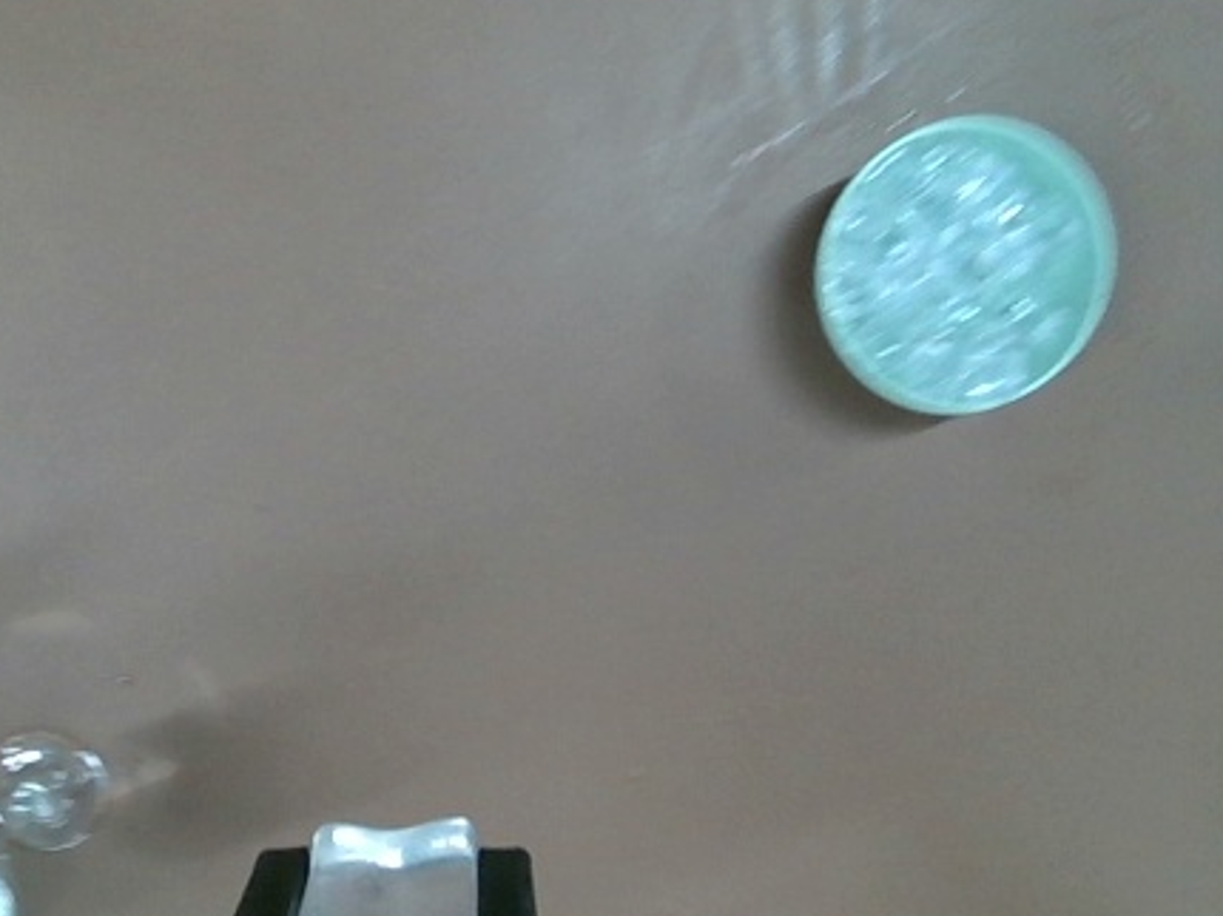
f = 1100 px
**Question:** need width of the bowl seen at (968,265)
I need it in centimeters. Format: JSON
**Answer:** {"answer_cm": 14.1}

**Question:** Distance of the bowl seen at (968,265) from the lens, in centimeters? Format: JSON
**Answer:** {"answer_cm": 52.6}

